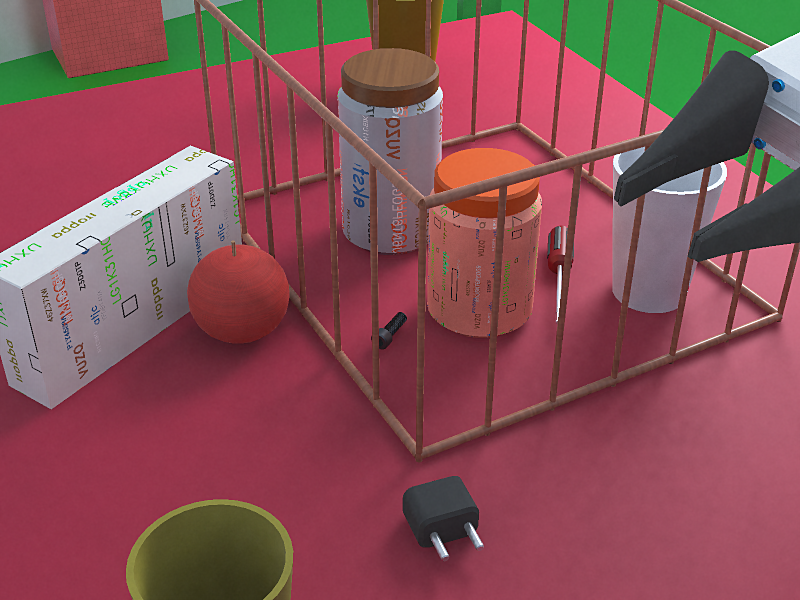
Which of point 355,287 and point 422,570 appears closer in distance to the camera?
point 422,570

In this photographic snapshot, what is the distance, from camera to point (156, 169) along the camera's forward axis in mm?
707

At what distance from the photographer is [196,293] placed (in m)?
0.68

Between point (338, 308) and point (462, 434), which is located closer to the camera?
point (462, 434)

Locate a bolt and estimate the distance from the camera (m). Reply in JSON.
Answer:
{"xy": [390, 330], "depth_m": 0.702}

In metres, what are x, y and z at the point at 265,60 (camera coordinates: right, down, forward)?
(-0.080, -0.143, 0.649)

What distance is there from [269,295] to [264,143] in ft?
0.34

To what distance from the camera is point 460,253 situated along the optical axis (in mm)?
669

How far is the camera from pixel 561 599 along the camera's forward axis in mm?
541

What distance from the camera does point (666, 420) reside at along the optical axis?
64.6 cm

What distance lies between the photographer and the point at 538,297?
29.39 inches

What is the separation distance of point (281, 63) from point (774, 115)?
2.342ft

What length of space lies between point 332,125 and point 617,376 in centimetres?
23.6

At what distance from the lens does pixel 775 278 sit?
30.12 inches

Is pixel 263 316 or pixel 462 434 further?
pixel 263 316

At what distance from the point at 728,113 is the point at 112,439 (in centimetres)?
39.9

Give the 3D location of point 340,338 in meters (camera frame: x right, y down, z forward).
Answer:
(-0.037, 0.024, 0.683)

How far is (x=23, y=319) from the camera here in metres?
0.62
